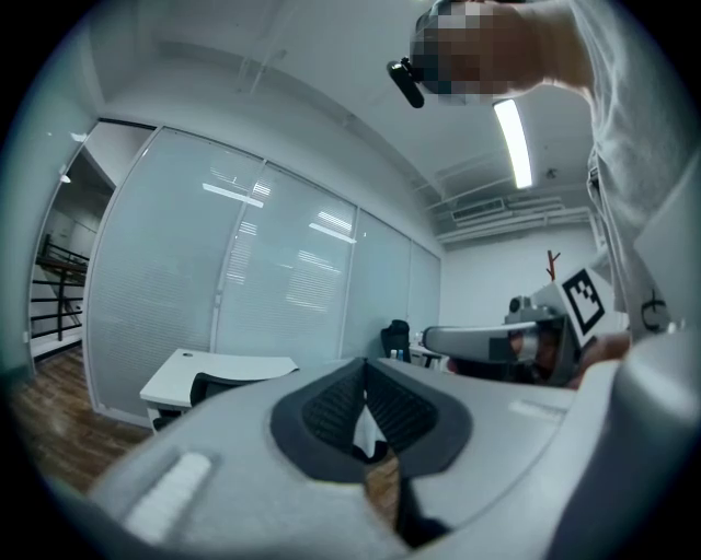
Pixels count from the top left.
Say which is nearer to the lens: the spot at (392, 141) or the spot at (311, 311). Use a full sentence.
Weighing the spot at (392, 141) against the spot at (311, 311) for camera distance, the nearer is the spot at (311, 311).
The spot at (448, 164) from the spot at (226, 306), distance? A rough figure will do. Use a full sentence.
The distance from the spot at (448, 164) to the spot at (226, 306) is 3.3 m.
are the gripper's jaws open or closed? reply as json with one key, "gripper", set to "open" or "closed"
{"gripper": "closed"}
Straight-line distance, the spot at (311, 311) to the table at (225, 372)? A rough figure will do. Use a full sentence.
The Euclidean distance from the spot at (311, 311) to the table at (225, 372) measures 0.9 m.
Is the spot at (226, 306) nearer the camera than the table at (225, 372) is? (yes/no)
no
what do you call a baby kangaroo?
a joey
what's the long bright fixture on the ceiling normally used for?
lighting the room
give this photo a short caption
gripper's fisheye view of an office with frosted glass walls
